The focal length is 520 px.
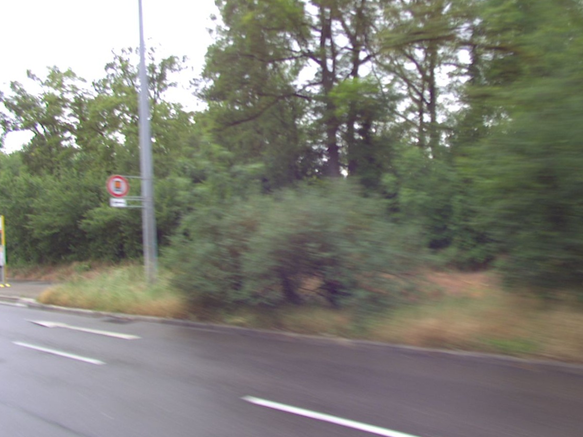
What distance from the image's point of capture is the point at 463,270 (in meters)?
14.7

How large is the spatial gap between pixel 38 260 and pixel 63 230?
5011 millimetres

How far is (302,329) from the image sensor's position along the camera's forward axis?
8949 millimetres

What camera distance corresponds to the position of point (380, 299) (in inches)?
343

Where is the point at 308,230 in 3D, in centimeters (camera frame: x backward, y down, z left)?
(-905, 22, -30)

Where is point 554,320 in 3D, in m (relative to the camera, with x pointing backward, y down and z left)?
(-6.81, 1.32, -3.49)

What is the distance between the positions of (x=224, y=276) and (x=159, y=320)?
2.25m

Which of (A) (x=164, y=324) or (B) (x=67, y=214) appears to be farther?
(B) (x=67, y=214)

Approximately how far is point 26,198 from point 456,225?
26.9 metres

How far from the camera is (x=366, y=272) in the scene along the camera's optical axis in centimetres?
997

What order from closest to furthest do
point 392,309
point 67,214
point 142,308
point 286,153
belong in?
1. point 392,309
2. point 142,308
3. point 286,153
4. point 67,214

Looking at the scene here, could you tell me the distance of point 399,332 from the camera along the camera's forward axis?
769cm

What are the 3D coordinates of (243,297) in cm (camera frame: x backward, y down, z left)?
(-1048, 156, 98)

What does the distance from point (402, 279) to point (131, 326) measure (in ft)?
21.1

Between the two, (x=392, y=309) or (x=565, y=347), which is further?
(x=392, y=309)

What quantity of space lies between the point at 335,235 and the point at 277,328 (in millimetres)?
1997

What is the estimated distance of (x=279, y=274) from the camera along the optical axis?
372 inches

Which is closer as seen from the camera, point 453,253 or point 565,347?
point 565,347

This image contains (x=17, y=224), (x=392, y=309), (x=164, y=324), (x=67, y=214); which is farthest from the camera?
(x=17, y=224)

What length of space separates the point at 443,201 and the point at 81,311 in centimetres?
1063

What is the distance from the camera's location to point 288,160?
76.2 ft

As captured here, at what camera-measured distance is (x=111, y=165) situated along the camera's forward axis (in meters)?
33.1

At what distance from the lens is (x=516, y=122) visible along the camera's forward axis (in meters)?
7.11
